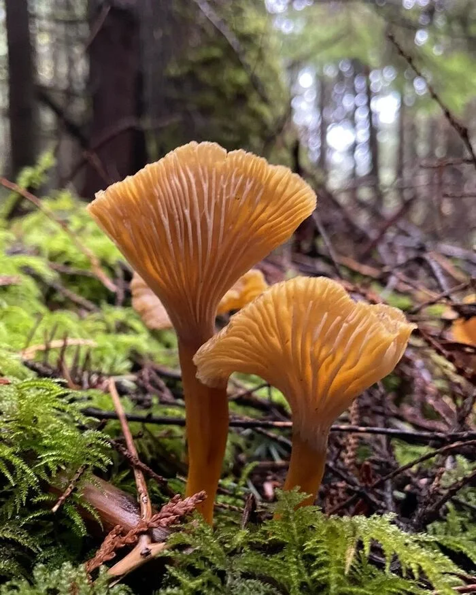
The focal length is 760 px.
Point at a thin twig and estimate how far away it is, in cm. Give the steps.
Location: (69, 489)
Opposite edges: (53, 512), (85, 465)
Apparent size = sqrt((85 - 53)^2 + (512 - 465)^2) = 57 px
Actual size ≈ 1.1 cm
Distance = focal length * actual size / apparent size = 760 * 1.1 / 57 = 14.7 cm
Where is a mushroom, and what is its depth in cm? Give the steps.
Location: (200, 259)
Opposite edges: (205, 142), (205, 517)
Apparent size = 517 - 142 = 375 px
Actual size ≈ 8.2 cm
Distance = focal length * actual size / apparent size = 760 * 8.2 / 375 = 16.6 cm
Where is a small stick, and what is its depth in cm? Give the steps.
Location: (133, 453)
Opposite edges: (110, 378), (149, 519)
Apparent size = sqrt((149 - 110)^2 + (519 - 378)^2) = 146 px
Actual size ≈ 3.2 cm
Distance = focal length * actual size / apparent size = 760 * 3.2 / 146 = 16.7 cm
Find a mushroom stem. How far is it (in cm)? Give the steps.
Location: (203, 432)
Opposite edges: (195, 348), (210, 523)
Apparent size = sqrt((210 - 195)^2 + (523 - 348)^2) = 176 px
Actual size ≈ 3.9 cm
Distance = focal length * actual size / apparent size = 760 * 3.9 / 176 = 16.8 cm
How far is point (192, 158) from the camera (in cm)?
15.8
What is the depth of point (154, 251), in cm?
16.7
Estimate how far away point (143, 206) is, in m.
0.162
